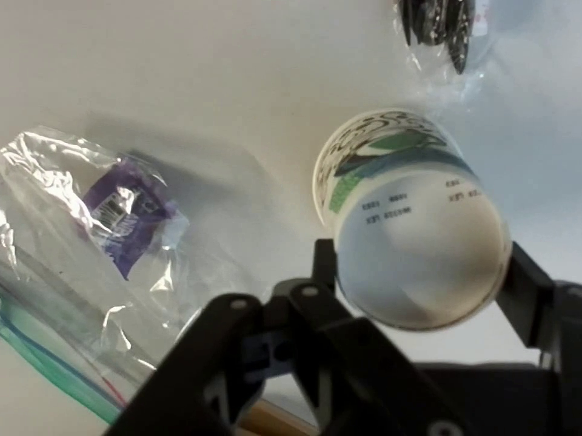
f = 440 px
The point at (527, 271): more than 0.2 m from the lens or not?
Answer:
No
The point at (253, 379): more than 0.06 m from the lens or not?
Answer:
Yes
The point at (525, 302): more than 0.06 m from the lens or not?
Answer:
Yes
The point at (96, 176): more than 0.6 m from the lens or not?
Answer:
No
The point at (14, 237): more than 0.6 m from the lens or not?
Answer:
No
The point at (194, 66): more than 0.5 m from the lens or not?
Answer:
No
